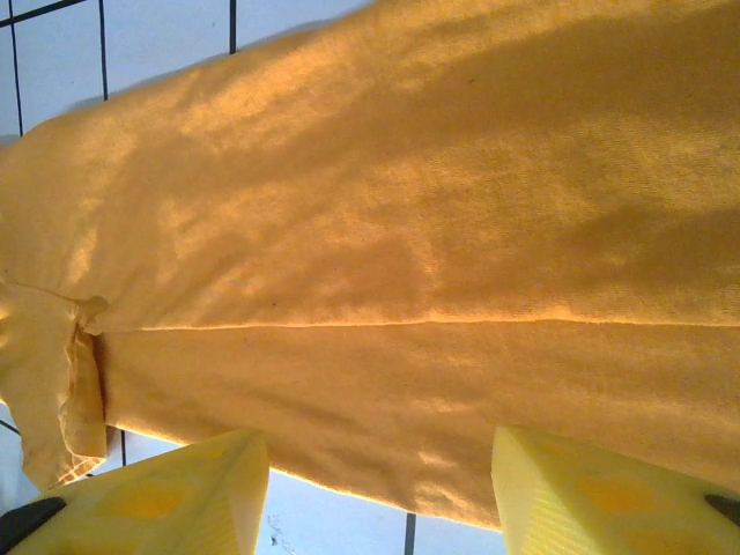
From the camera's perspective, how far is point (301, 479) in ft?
0.653

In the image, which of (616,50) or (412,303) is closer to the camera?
(616,50)

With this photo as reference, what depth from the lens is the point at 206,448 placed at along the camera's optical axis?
0.081 metres

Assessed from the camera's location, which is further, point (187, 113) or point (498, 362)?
point (187, 113)

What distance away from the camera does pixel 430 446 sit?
0.168 m

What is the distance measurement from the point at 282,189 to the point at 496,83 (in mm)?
92

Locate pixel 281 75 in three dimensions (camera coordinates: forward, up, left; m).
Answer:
(0.181, 0.082, 0.035)

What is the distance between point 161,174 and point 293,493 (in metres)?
0.169

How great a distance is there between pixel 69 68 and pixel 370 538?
301 millimetres

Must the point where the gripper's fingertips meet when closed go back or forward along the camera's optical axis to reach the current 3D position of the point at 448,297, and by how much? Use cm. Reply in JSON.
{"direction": "forward", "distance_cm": 6.5}

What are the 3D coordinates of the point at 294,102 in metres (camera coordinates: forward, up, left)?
(0.180, 0.071, 0.030)

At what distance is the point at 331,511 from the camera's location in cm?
20.3

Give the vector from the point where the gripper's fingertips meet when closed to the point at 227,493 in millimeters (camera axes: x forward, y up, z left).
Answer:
(-22, 1, 25)

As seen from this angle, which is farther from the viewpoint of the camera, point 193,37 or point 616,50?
point 193,37

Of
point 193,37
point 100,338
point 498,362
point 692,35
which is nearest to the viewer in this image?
point 692,35

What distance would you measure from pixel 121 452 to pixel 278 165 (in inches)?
8.69

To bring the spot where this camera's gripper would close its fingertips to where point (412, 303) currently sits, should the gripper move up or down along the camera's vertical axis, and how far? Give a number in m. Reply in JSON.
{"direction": "up", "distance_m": 0.027}

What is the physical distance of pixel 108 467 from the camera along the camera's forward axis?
0.982ft

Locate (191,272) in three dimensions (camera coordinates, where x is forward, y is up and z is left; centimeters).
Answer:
(22.3, 0.5, 8.7)

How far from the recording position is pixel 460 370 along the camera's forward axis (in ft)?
0.525

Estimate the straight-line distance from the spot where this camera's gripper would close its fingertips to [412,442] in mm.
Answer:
84

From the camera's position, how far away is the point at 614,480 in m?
0.070

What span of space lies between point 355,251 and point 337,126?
0.156 feet

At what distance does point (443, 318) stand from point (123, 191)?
191 millimetres

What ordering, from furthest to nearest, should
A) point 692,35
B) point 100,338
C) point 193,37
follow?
point 100,338 > point 193,37 > point 692,35

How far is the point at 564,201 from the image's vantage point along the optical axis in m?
0.136

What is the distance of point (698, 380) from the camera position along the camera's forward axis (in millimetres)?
125
